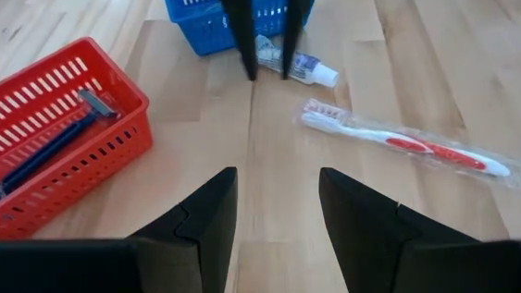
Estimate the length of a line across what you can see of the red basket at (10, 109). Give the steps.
Actual size ≈ 11.6 cm
Opposite edges: (4, 80), (70, 205)
Size in pixels = √((70 − 4)² + (205 − 80)²) = 141 px
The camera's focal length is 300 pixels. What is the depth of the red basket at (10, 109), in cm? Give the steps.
Distance = focal length × actual size / size in pixels = 300 × 11.6 / 141 = 24.7 cm
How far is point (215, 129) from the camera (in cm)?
26.8
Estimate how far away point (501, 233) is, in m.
0.203
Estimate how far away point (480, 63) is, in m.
0.286
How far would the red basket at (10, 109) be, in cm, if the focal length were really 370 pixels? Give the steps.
Distance = focal length × actual size / size in pixels = 370 × 11.6 / 141 = 30.4 cm
